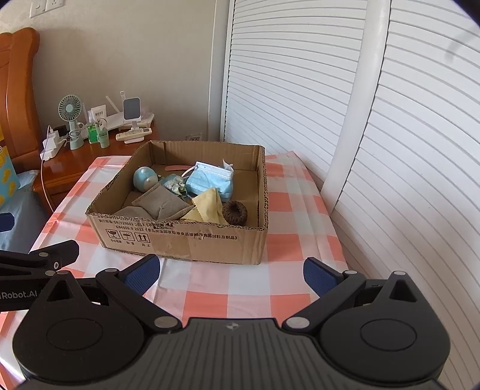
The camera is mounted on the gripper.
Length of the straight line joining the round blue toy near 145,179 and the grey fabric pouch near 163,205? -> 73 millimetres
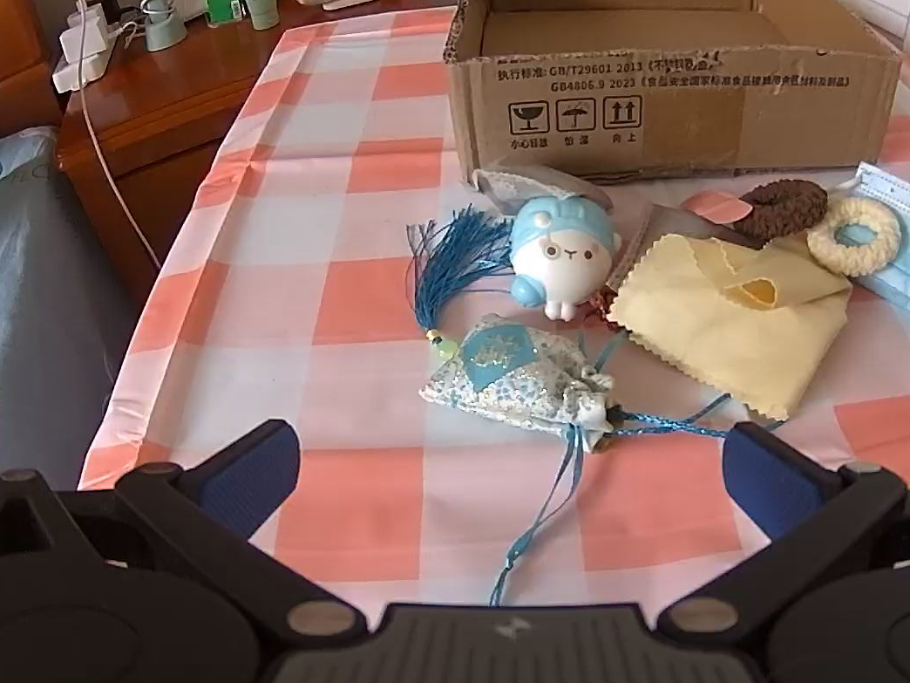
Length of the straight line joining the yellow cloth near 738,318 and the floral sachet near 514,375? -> 93 millimetres
